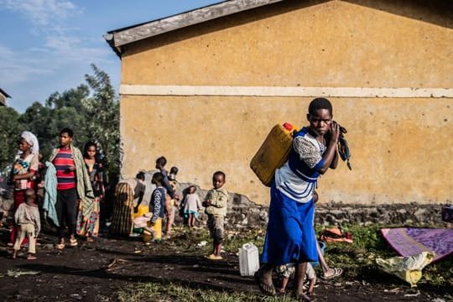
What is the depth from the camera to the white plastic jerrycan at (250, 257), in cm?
562.1
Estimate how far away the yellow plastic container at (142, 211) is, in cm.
953.9
